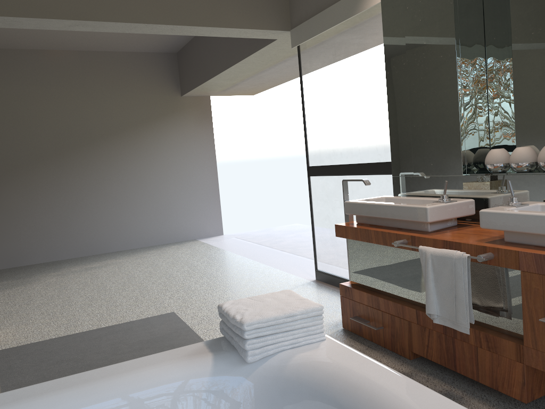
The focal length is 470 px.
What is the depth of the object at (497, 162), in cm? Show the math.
Edge pixels: (484, 160), (509, 160)
Actual span ~ 13.7 cm
Apparent span = 509 - 484 = 25 px
Distance = focal length * actual span / apparent span = 470 * 13.7 / 25 = 257.6 cm
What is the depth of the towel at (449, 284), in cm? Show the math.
Edge pixels: (443, 248), (448, 327)
Actual span ~ 36.8 cm
Apparent span = sqrt((448 - 443)**2 + (327 - 248)**2) = 79 px
Distance = focal length * actual span / apparent span = 470 * 36.8 / 79 = 218.9 cm
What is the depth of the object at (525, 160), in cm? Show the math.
Edge pixels: (509, 159), (537, 159)
Actual span ~ 14.6 cm
Apparent span = 537 - 509 = 28 px
Distance = focal length * actual span / apparent span = 470 * 14.6 / 28 = 245.1 cm
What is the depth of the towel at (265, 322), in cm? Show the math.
Edge pixels: (219, 330), (323, 309)
Actual span ~ 39.5 cm
Apparent span = sqrt((323 - 219)**2 + (330 - 309)**2) = 106 px
Distance = focal length * actual span / apparent span = 470 * 39.5 / 106 = 175.1 cm
